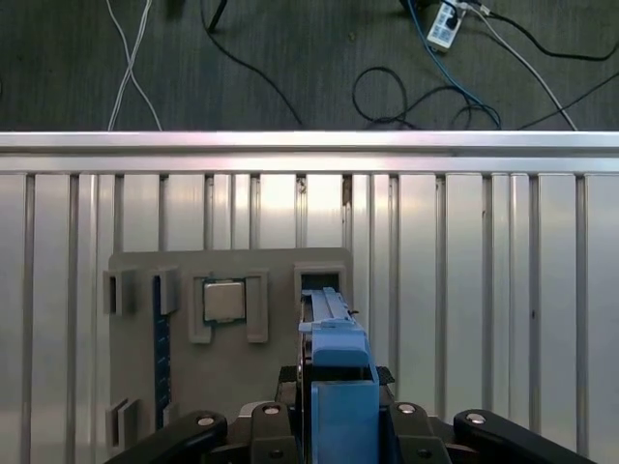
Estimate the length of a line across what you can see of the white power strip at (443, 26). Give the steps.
Real size ≈ 7.6 cm
Opposite edges: (433, 22), (456, 32)
Size in the image = sqrt((456 - 433)^2 + (32 - 22)^2) = 25 px
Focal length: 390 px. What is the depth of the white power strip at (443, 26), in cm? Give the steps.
Distance from the camera = focal length * real size / size in the image = 390 * 7.6 / 25 = 118.6 cm
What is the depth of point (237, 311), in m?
0.31
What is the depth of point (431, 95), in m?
1.18
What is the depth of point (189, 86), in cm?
119.3
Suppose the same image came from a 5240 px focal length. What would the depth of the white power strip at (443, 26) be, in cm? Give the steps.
Distance from the camera = focal length * real size / size in the image = 5240 * 7.6 / 25 = 1593.0 cm
